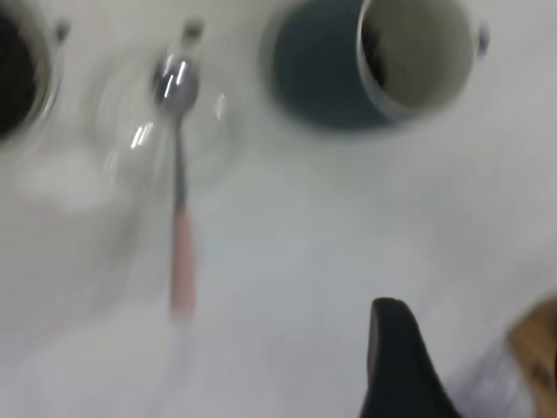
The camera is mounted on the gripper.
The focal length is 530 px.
Question: Estimate how far from the lens the surface at (432,330) is. (in centimeters) Format: JSON
Answer: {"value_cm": 43.0}

Question: Guess how far the surface at (77,338) is from the lens. (in centimeters) Format: JSON
Answer: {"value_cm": 30.4}

Question: So how far away from us is the surface at (234,284) in this picture (centimeters)? Format: JSON
Answer: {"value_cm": 34.4}

Question: Range to the surface at (160,268) (centimeters)? Format: JSON
Answer: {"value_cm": 32.0}

